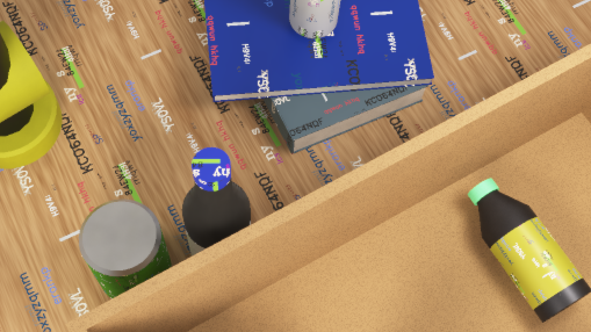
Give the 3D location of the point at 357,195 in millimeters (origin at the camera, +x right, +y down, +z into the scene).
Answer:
(55, 26, 716)

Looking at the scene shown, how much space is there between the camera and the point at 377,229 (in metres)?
0.85

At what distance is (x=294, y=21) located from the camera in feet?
2.87

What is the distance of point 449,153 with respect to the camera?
76.7cm

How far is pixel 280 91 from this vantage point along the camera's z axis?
86.5 centimetres

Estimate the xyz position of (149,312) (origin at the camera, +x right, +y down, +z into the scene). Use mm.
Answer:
(-123, 124, 675)

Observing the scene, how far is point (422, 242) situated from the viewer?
2.772 feet

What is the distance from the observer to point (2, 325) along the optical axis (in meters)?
0.79

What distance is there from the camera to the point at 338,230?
2.563 ft

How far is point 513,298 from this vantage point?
0.82 m
